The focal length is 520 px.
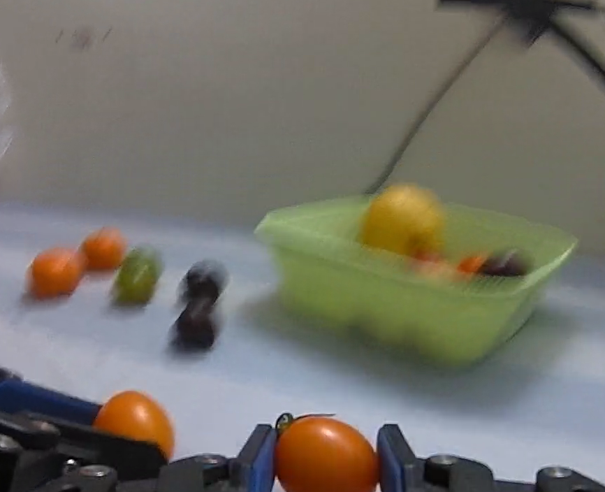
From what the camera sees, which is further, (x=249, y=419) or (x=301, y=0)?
(x=301, y=0)

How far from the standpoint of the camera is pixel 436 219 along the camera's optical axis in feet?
1.22

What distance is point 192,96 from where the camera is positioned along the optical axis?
0.56 meters

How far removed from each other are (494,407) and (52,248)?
406mm

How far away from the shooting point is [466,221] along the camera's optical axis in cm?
40.1

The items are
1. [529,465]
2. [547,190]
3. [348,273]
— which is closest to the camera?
[529,465]

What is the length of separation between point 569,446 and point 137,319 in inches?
10.20

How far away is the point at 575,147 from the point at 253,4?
36.0 centimetres

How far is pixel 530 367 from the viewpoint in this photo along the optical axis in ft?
0.88

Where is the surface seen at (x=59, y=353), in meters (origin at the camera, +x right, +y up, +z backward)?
(-0.141, -0.058, -0.272)

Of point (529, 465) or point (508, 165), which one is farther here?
point (508, 165)

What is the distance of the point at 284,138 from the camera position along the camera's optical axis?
54.5 cm

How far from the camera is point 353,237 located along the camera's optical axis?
0.40 metres

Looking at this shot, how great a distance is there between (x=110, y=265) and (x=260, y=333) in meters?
0.15

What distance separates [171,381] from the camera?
24.9 cm

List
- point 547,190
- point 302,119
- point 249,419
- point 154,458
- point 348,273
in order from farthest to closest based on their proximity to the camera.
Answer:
point 302,119 → point 547,190 → point 348,273 → point 249,419 → point 154,458

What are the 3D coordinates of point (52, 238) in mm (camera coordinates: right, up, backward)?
(-254, 14, -484)

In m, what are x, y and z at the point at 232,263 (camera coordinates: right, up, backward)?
(-0.057, -0.013, -0.423)

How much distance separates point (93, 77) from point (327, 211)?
0.39 m

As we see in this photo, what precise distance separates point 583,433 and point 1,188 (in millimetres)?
754

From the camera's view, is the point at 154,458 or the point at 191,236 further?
the point at 191,236

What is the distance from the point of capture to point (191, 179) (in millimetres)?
587

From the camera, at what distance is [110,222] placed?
1.817ft
